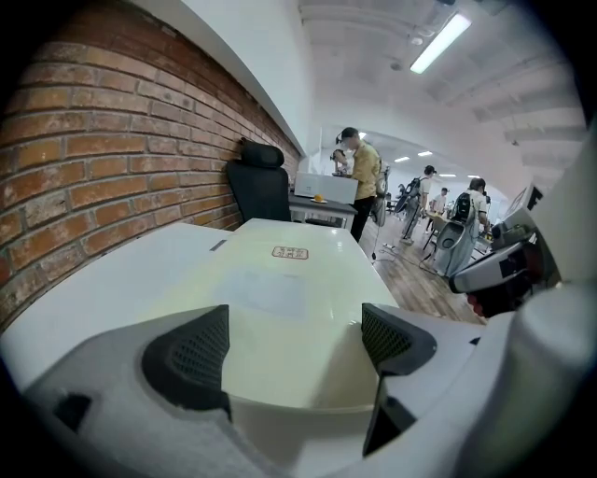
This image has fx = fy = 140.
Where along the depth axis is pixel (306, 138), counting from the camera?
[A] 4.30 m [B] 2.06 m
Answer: B
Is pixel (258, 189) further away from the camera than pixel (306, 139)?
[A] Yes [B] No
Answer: B
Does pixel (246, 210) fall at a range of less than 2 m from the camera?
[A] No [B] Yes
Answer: B
